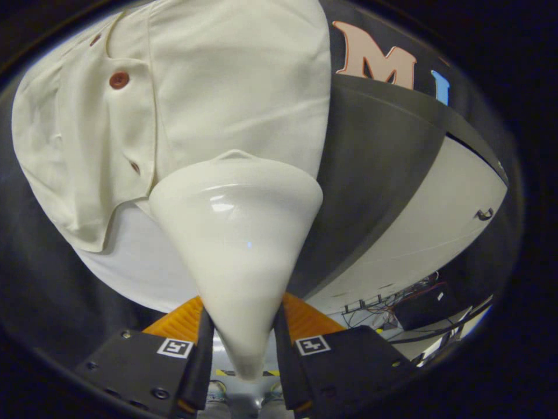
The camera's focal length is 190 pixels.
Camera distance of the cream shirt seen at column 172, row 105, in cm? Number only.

10.0

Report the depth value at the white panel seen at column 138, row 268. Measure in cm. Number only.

19.5

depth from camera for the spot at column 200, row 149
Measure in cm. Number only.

12.7

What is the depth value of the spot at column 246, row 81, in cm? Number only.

10.0

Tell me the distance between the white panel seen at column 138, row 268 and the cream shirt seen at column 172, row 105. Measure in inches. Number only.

9.5

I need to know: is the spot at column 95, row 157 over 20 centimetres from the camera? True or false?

False

